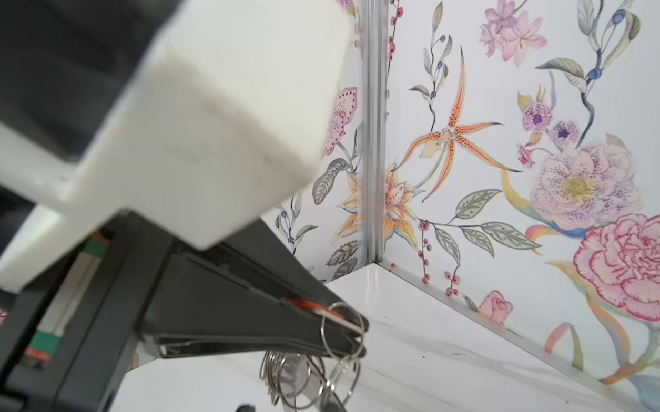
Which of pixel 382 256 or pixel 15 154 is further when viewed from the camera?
pixel 382 256

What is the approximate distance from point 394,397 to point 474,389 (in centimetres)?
11.0

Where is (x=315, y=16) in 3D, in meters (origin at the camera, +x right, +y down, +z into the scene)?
(-0.002, -0.023, 0.046)

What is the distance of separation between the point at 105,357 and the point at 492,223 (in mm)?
632

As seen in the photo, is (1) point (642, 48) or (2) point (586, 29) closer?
(1) point (642, 48)

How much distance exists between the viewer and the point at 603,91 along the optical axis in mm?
479

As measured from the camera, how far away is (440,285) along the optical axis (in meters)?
0.733

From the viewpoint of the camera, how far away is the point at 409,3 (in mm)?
652

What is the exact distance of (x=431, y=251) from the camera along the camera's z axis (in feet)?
2.413

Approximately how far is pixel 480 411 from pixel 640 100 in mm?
390

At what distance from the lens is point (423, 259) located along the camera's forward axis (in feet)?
2.484

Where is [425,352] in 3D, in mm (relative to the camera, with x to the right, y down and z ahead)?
(141, 211, 556)

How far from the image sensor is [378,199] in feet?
2.631

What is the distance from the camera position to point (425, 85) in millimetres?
665

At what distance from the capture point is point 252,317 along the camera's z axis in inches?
4.08

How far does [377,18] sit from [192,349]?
0.689 m

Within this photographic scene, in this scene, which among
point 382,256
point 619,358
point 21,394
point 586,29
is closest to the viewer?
point 21,394

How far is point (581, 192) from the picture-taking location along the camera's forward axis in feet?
1.705

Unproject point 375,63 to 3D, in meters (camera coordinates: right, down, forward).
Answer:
(0.083, -0.257, 0.711)

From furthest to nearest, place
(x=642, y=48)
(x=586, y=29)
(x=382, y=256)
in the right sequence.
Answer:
(x=382, y=256) > (x=586, y=29) > (x=642, y=48)

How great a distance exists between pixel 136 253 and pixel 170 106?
2.78 inches

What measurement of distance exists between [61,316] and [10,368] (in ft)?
0.046

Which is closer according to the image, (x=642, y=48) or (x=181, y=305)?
(x=181, y=305)
